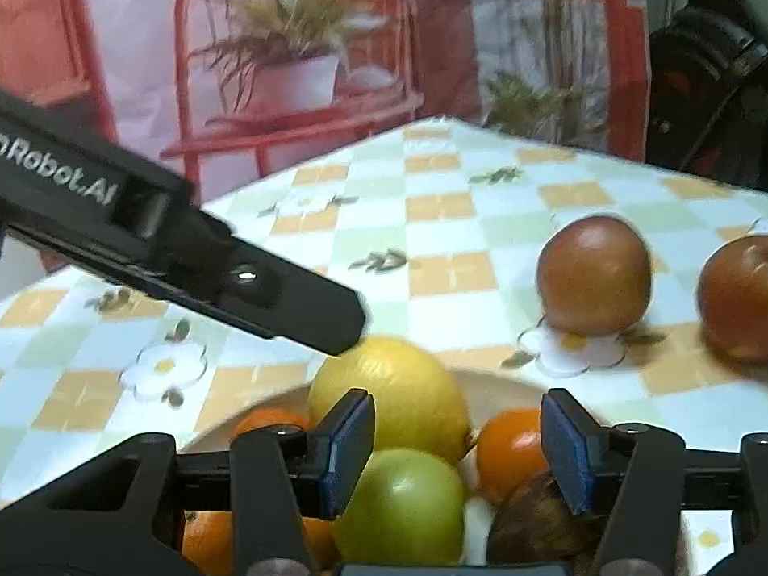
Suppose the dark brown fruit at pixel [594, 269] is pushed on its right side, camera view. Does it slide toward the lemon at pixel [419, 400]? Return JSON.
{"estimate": "yes"}

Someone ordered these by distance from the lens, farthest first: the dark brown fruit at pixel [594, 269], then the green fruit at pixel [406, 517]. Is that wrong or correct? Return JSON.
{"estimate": "correct"}

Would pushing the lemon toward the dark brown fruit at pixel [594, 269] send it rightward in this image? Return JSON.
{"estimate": "yes"}

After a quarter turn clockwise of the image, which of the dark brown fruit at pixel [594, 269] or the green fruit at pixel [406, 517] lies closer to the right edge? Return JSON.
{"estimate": "the dark brown fruit"}

